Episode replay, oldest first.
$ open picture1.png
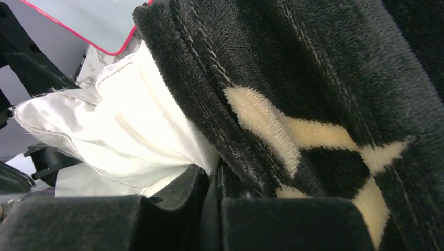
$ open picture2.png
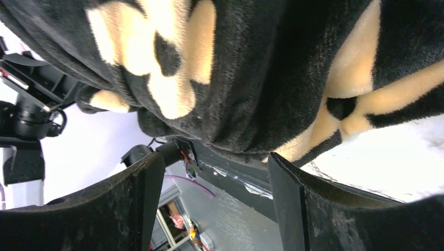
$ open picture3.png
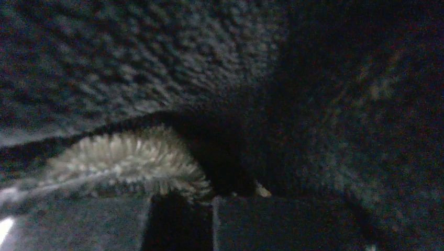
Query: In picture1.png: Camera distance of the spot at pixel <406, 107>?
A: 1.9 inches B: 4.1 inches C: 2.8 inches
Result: C
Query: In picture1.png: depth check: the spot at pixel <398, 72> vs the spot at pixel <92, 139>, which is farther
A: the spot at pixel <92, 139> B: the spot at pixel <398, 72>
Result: A
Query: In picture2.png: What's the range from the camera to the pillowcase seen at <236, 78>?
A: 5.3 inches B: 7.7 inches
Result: A
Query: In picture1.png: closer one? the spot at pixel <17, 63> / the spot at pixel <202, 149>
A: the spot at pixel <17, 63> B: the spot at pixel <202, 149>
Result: B
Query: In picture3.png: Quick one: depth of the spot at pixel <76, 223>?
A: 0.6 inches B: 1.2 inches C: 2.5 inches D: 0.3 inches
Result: B
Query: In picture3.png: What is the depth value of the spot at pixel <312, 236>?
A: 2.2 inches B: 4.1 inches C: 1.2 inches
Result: C
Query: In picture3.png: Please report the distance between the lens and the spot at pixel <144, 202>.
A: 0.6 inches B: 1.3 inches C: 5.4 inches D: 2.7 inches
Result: B
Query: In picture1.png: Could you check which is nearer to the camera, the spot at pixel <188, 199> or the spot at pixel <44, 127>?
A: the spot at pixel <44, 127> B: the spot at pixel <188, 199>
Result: B
